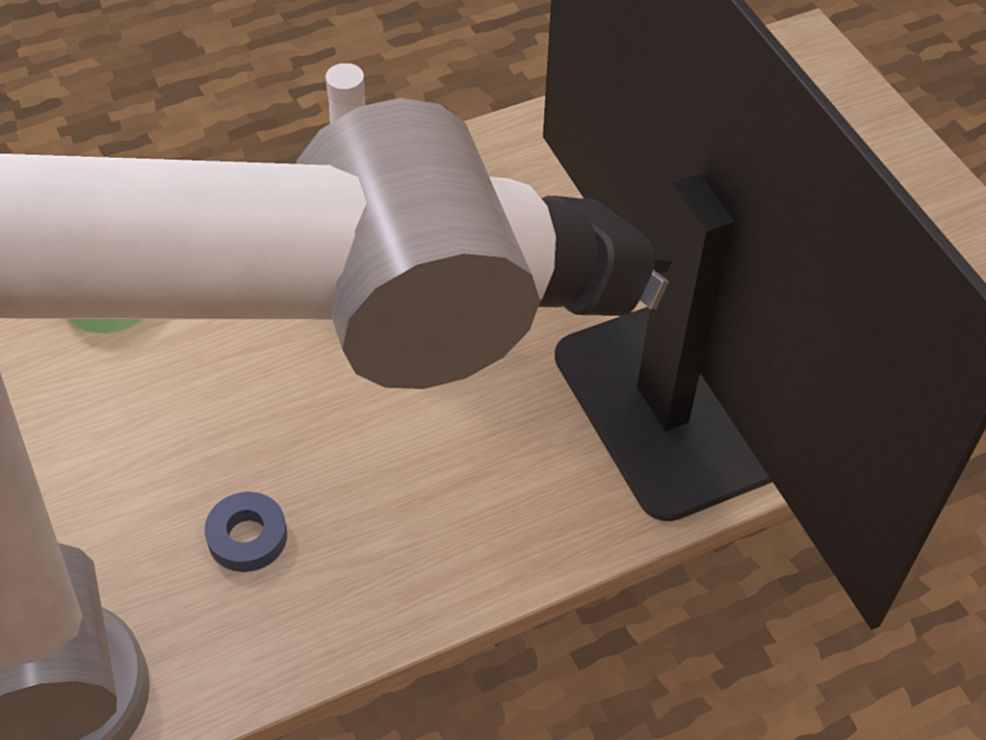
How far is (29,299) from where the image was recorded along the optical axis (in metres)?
0.69

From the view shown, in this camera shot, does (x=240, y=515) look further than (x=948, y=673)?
No

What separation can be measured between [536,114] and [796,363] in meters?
0.58

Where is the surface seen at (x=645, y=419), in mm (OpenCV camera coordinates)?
(140, 45, 1278)

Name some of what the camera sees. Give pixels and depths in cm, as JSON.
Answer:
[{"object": "monitor", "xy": [764, 289], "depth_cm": 105.5}]

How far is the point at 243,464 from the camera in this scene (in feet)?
4.11

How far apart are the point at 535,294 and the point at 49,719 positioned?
532 mm

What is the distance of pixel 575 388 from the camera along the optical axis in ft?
4.26

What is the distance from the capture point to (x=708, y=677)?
74.84 inches

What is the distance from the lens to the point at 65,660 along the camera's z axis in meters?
0.99

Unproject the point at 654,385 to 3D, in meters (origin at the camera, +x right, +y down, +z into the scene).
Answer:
(0.145, 0.014, 1.258)

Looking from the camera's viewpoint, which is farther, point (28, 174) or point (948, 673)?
point (948, 673)

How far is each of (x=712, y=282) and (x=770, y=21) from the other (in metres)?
1.75

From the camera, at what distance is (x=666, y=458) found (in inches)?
49.35

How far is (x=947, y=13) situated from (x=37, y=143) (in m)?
1.75

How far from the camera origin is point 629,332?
4.389ft

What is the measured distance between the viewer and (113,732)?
106.9 centimetres

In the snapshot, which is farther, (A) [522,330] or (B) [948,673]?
(B) [948,673]
